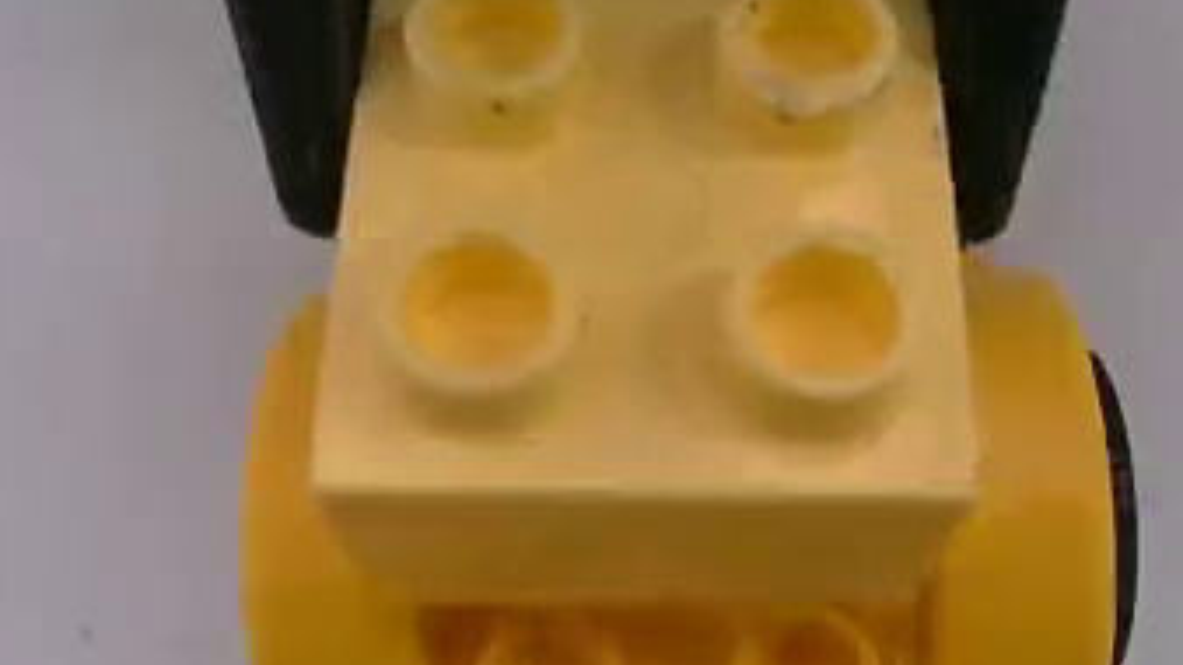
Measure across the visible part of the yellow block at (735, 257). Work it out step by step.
Physical span ≈ 3.1 cm
Opposite edges: (341, 249), (957, 262)
Span in the image = √((957 - 341)² + (262 - 249)²) = 616 px
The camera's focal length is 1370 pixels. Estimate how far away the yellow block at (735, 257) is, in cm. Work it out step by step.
Distance from the camera = focal length × physical span / span in the image = 1370 × 3.1 / 616 = 6.9 cm
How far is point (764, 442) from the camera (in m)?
0.065
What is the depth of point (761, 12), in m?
0.073
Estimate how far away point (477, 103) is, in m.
0.072
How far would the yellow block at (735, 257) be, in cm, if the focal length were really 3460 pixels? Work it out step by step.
Distance from the camera = focal length × physical span / span in the image = 3460 × 3.1 / 616 = 17.4 cm
